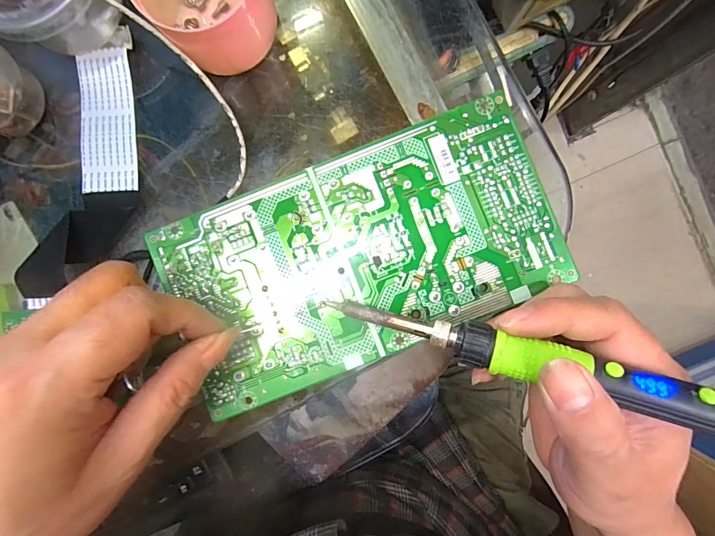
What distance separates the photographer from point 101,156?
8.91 inches

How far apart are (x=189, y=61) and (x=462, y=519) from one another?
0.43m

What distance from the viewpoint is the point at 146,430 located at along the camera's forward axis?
0.16 meters

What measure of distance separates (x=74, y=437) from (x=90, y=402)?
1.3 centimetres

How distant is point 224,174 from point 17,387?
0.15 m

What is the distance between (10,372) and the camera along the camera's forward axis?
0.13 meters

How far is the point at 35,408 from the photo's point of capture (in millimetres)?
124

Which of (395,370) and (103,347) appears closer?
(103,347)

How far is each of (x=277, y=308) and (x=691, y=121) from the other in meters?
1.58

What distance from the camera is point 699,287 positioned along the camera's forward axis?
3.529 feet

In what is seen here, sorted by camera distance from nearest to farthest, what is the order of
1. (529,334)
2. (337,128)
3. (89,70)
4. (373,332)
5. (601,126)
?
(529,334) < (373,332) < (89,70) < (337,128) < (601,126)

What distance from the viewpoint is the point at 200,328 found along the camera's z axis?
0.562 ft

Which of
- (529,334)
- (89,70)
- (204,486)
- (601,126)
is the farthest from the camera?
(601,126)

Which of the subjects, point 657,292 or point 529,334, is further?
point 657,292

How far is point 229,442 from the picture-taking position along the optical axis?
238 millimetres

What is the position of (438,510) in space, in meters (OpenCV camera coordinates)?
(0.077, 0.230, 0.351)

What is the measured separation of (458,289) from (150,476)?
1.135ft

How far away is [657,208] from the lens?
1068 millimetres

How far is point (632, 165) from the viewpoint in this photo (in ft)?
3.50

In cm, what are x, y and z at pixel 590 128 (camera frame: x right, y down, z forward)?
(65.7, -39.2, 103.6)

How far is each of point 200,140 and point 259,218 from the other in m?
0.07

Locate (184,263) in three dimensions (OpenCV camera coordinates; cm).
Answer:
(-9.7, -0.2, 20.9)

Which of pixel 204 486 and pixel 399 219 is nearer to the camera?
pixel 399 219
